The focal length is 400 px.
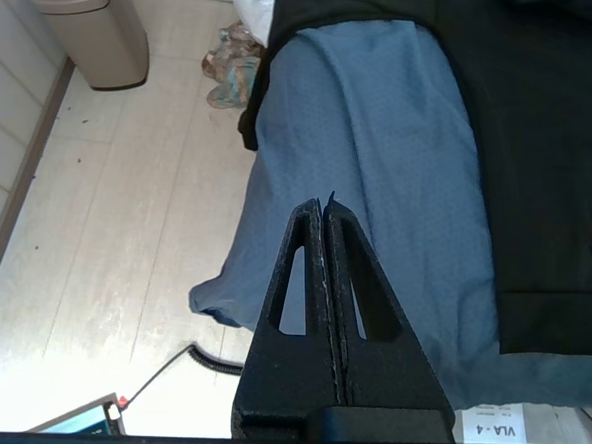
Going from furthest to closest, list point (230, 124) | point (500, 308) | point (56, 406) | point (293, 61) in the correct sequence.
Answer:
point (230, 124), point (56, 406), point (293, 61), point (500, 308)

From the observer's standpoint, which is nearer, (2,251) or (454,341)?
(454,341)

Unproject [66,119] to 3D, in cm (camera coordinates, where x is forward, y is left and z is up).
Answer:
(113.1, 66.0, 29.2)

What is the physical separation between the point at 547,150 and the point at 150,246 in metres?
0.888

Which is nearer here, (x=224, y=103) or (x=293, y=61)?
(x=293, y=61)

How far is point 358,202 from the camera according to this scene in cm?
42.0

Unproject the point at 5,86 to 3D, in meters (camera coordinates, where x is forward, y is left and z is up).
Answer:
(0.957, 0.710, 0.332)

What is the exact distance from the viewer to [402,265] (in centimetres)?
40.3

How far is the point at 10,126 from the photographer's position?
0.991 meters

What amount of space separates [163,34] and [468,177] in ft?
3.743

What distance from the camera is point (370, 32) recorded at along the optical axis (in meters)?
0.480

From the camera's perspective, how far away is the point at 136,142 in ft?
3.676

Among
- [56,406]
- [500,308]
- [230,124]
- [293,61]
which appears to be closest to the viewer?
[500,308]

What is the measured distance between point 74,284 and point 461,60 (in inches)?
38.44

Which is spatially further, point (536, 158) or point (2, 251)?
point (2, 251)

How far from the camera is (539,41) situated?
1.542 feet

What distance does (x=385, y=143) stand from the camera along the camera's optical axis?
1.423 ft

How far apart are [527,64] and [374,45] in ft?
0.563

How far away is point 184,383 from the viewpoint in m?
0.920

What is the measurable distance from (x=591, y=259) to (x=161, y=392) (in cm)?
87.1

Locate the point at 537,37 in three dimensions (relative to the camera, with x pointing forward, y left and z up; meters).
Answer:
(0.471, -0.278, 0.212)

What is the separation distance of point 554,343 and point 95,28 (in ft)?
3.635

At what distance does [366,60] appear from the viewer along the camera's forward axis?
46.6cm
